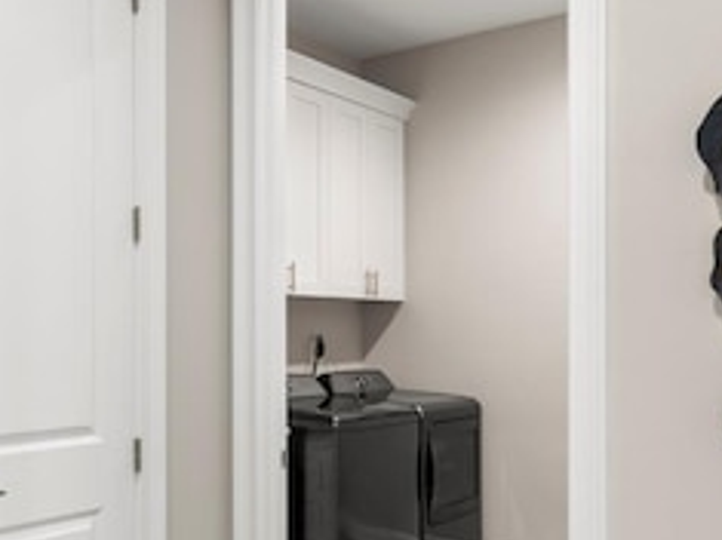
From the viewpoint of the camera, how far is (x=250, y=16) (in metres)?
2.77

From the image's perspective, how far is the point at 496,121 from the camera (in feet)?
17.0

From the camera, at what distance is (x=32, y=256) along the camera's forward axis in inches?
85.5

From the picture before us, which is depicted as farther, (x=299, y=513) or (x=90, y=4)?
(x=299, y=513)

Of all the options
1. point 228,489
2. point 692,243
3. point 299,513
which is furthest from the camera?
point 299,513

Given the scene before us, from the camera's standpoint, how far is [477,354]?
5193 millimetres

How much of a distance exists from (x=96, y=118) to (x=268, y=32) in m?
0.66

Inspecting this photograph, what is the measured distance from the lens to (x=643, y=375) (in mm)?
2088

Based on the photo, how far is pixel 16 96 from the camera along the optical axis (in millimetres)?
2158

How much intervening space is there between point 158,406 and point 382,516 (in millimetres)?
1994

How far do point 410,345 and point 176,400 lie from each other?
297 cm

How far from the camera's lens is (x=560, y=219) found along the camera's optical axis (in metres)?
4.96

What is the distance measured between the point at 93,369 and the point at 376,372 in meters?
2.96

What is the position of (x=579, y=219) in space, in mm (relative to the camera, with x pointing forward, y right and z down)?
(2164, 460, -105)

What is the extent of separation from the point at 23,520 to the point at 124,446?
351 mm

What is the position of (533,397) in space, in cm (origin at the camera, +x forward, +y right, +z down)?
(501, 85, 65)

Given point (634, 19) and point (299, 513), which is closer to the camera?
point (634, 19)

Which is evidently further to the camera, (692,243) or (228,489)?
(228,489)

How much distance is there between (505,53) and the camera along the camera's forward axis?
5191 mm

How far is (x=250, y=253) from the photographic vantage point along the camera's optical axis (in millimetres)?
2744

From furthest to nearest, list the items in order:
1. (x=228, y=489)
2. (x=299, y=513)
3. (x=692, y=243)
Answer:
1. (x=299, y=513)
2. (x=228, y=489)
3. (x=692, y=243)

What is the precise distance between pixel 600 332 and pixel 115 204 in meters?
1.19

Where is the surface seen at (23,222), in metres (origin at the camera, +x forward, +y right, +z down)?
(2.15, -0.77, -0.11)
